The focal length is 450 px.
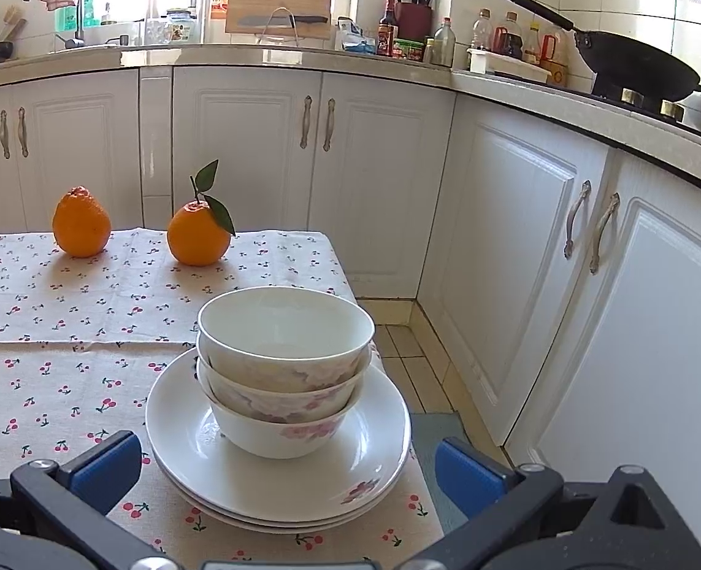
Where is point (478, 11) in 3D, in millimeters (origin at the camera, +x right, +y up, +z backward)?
(452, 919, -1295)

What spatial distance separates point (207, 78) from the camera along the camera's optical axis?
1.053 metres

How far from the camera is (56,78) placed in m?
0.933

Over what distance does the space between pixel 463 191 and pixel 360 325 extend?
1003 mm

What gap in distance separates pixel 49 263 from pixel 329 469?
482 millimetres

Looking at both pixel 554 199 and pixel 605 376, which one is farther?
pixel 554 199

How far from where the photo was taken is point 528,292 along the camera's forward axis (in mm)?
910

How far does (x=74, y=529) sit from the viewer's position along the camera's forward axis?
2.11 inches

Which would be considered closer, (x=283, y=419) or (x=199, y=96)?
(x=283, y=419)

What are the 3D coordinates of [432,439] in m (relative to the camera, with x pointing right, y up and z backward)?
(0.214, -0.385, -1.103)

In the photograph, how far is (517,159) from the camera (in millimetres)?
938

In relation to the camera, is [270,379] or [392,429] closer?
[270,379]

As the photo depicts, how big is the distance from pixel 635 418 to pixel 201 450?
65.1cm

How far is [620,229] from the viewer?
0.660m

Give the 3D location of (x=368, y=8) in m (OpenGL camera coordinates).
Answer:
(0.098, 1.021, -1.465)

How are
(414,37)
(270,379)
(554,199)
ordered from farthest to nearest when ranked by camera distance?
(414,37)
(554,199)
(270,379)

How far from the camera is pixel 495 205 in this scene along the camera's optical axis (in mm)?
1045

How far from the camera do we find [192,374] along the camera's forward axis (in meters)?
0.333

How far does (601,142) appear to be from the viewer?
2.192ft

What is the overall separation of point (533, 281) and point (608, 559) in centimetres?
91.0

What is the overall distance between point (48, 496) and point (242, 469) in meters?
0.239

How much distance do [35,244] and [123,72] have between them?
658 millimetres

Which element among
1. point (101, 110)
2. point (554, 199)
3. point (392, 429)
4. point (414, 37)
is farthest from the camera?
point (414, 37)
